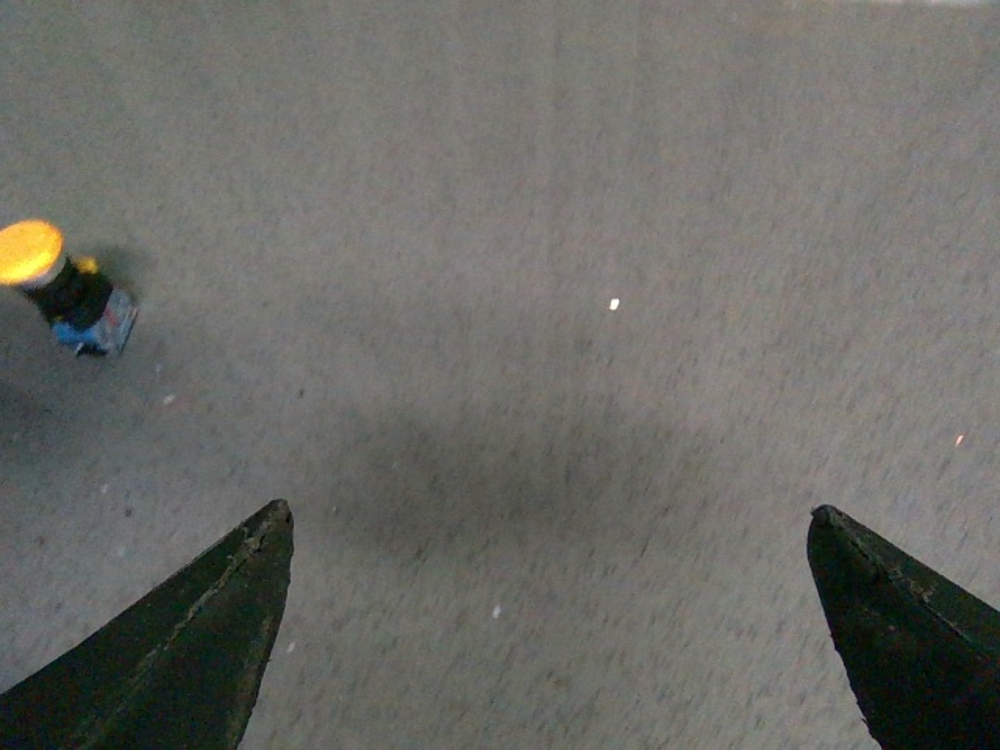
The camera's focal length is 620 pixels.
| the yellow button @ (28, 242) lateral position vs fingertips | left by 22.8 centimeters |
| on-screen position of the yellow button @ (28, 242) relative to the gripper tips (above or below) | above |
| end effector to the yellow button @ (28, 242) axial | 20.4 centimeters |
